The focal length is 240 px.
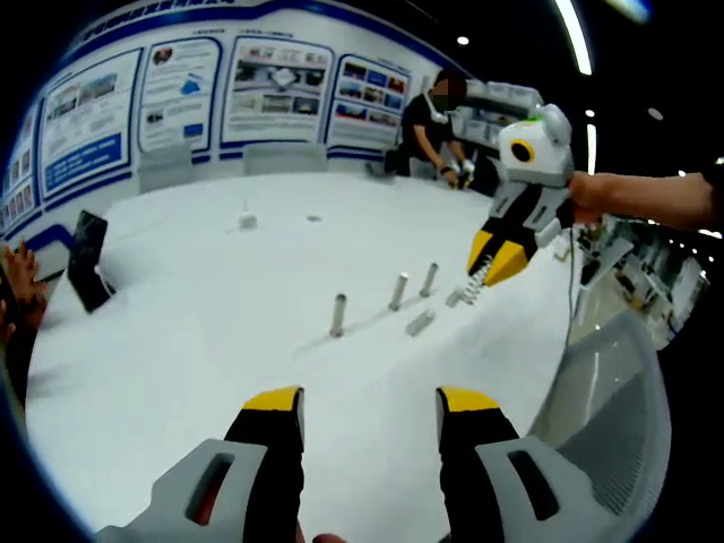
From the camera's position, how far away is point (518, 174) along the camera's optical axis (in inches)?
8.00

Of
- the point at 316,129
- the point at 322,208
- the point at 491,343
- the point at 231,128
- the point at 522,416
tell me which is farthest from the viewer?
the point at 316,129

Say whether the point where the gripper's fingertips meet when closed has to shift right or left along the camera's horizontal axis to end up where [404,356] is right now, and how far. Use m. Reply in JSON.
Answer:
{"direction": "right", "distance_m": 0.043}

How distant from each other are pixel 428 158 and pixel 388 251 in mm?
1321

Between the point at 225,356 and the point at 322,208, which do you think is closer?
the point at 225,356

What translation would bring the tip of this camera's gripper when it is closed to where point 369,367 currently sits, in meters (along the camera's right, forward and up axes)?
(0.001, 0.139, -0.041)

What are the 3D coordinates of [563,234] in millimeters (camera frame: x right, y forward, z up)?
(811, 724, 174)

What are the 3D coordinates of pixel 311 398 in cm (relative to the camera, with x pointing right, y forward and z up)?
(-5.2, 20.9, -11.8)

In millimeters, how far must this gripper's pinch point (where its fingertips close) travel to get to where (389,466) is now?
118

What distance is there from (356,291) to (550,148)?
31.8 centimetres

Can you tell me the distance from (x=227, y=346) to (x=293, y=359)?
0.262 ft

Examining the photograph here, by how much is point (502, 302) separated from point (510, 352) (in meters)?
0.136

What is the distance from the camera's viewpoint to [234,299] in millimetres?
298

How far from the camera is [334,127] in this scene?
2.049 meters

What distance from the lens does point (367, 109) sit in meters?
2.096

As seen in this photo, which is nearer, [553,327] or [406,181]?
[553,327]

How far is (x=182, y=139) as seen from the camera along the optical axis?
4.173 feet

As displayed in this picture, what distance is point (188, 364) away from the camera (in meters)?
0.198

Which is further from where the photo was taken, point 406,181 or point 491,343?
point 406,181

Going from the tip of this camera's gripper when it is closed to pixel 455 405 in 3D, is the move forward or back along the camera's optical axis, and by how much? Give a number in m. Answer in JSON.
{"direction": "back", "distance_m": 0.033}

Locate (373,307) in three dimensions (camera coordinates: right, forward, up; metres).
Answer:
(0.012, 0.342, -0.043)

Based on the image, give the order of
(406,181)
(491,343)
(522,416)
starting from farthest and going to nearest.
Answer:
(406,181) > (491,343) > (522,416)

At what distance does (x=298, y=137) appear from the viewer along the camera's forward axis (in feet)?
6.282

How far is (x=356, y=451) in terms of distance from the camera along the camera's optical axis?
6.72 inches

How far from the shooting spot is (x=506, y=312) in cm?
38.6

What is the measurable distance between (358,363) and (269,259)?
0.808 ft

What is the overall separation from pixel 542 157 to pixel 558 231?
0.071 meters
